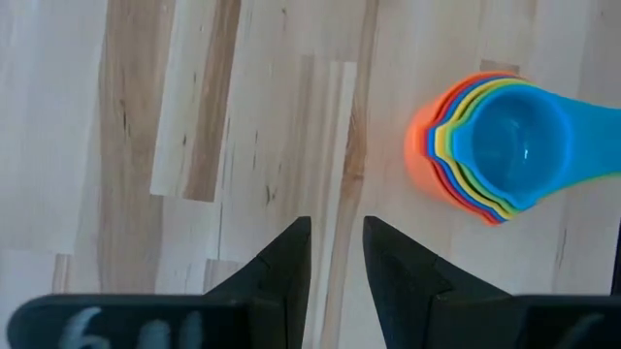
From fingertips to the small blue plastic measuring cup at x=538, y=140, what's the distance (inches)? Round it. Leave out the unit.
6
